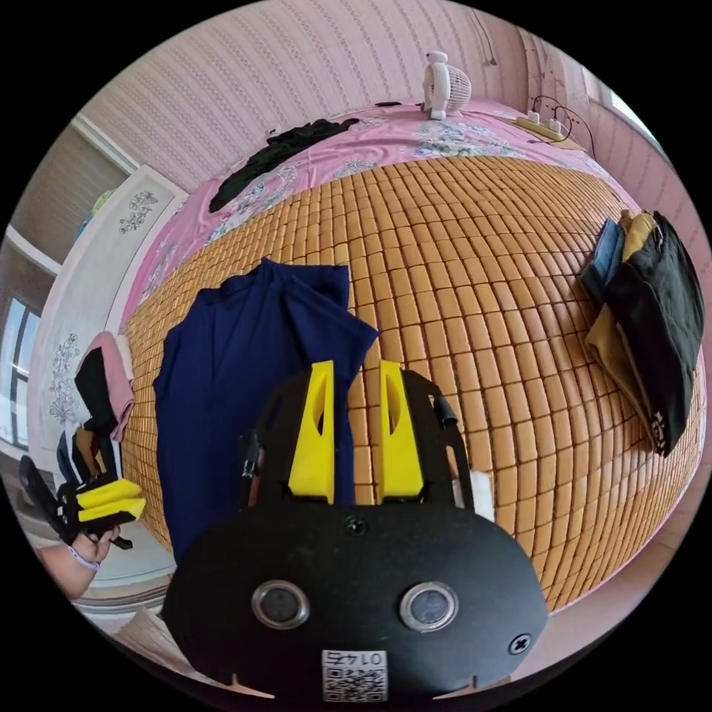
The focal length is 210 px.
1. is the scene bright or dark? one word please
bright
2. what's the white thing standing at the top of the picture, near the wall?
it's a small white fan.
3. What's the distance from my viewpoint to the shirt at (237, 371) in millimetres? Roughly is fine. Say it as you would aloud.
Two hundred eighty-nine millimetres.
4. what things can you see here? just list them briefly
clothes, a tiled mat, pink sheet, fan, grippers, a hand
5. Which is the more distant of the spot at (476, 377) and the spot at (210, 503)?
The spot at (210, 503).
